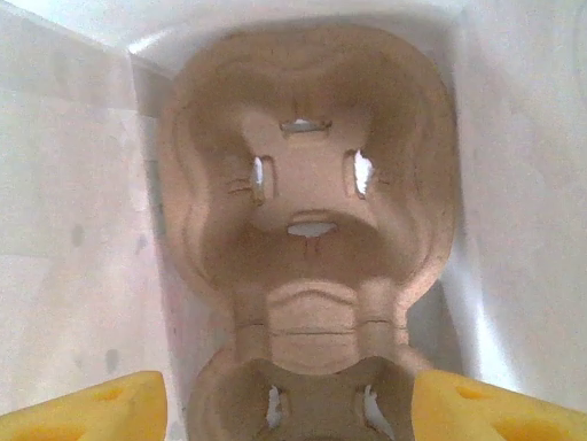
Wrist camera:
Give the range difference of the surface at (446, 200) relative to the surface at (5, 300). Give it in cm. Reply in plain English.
Measured from the camera, the surface at (446, 200) sits behind the surface at (5, 300) by 6.4 centimetres.
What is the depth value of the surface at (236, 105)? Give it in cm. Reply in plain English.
From the lens, the surface at (236, 105) is about 17.1 centimetres away.
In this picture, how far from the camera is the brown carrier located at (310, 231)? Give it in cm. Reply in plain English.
The distance from the camera to the brown carrier located at (310, 231) is 19.8 centimetres.
